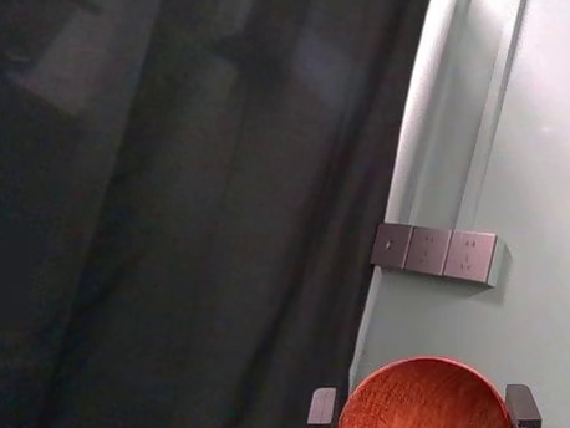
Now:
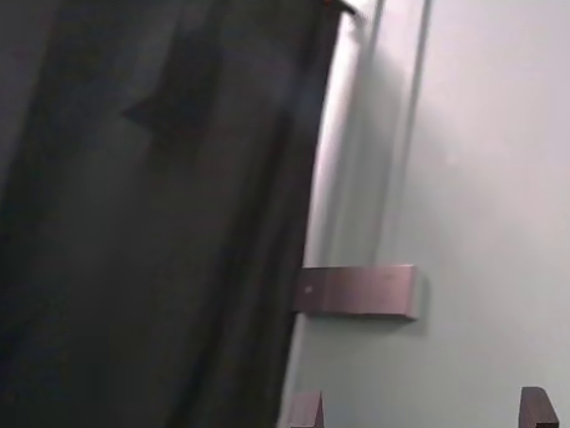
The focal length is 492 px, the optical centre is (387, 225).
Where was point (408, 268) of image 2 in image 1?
[490, 237]
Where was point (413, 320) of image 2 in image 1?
[491, 288]
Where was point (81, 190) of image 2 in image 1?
[185, 135]
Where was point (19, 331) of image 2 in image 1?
[131, 264]
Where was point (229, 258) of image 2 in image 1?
[314, 207]
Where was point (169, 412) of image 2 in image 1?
[255, 347]
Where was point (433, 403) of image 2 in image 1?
[504, 371]
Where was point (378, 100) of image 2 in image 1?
[473, 55]
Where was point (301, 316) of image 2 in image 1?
[378, 269]
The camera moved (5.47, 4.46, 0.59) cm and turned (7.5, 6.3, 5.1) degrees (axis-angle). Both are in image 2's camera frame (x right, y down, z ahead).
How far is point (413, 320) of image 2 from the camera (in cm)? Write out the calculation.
Same point in image 1: (491, 288)
Lens distortion: small
Corrected for the turn = (491, 288) rotated by (-7.5, -6.3, -5.1) degrees = (445, 346)
Parallax in x = 445 − 413 = 32 px
Pixels from centre = 445 − 387 = 58 px
Depth = (focal length × move right − pixels from centre × move ahead) / parallax = (492 × 5.47 − 58 × 0.59) / 32 = (2691.24 − 34.22) / 32 = 2657.02 / 32 = 83.0 cm
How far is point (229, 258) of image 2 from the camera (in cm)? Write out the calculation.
Same point in image 1: (314, 207)
Lens distortion: small
Corrected for the turn = (314, 207) rotated by (-7.5, -6.3, -5.1) degrees = (259, 281)
Parallax in x = 259 − 229 = 30 px
Pixels from centre = 259 − 387 = -128 px
Depth = (focal length × move right − pixels from centre × move ahead) / parallax = (492 × 5.47 − (-128) × 0.59) / 30 = (2691.24 − (-75.52)) / 30 = 2766.76 / 30 = 92.2 cm
